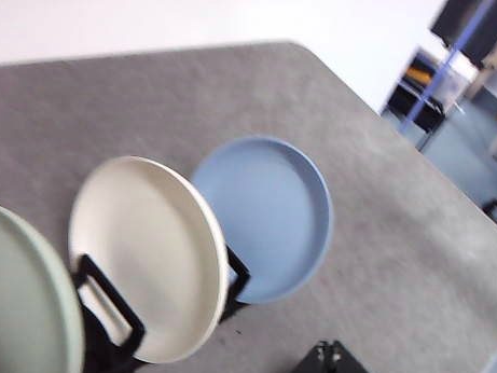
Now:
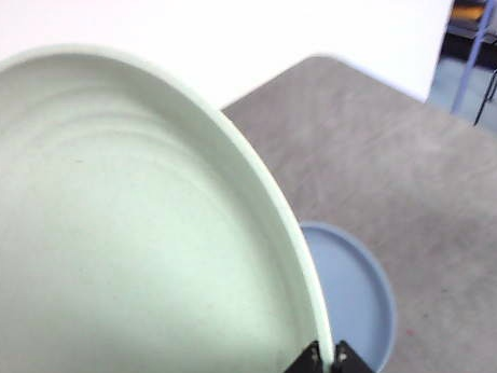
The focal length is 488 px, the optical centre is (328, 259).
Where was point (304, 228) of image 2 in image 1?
[268, 141]
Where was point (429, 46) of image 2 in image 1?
[383, 85]
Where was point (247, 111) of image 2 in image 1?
[218, 59]
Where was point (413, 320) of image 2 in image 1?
[328, 274]
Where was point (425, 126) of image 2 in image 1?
[373, 131]
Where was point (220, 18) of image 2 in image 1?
out of view
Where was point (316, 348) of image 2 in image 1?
on the gripper
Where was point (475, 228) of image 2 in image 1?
[396, 221]
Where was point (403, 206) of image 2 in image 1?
[341, 184]
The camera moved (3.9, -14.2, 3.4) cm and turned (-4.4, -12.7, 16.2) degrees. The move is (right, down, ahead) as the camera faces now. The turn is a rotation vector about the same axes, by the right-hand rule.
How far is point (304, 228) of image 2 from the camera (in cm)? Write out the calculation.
Same point in image 1: (268, 141)
Lens distortion: small
Corrected for the turn = (268, 141) rotated by (4.4, 12.7, -16.2) degrees = (339, 109)
Shift in y = 109 - 228 = -119 px
Pixels from centre = 109 - 259 = -150 px
Depth = (focal length * move down - pixels from centre * move ahead) / shift = (488 * (-14.2) - (-150) * 3.4) / (-119) = (-6929.6 - (-510)) / (-119) = -6419.6 / (-119) = 53.9 cm
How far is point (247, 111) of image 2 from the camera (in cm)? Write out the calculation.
Same point in image 1: (218, 59)
Lens distortion: small
Corrected for the turn = (218, 59) rotated by (4.4, 12.7, -16.2) degrees = (269, 46)
Shift in y = 46 - 111 = -65 px
Pixels from centre = 46 - 259 = -213 px
Depth = (focal length * move down - pixels from centre * move ahead) / shift = (488 * (-14.2) - (-213) * 3.4) / (-65) = (-6929.6 - (-724.2)) / (-65) = -6205.4 / (-65) = 95.5 cm
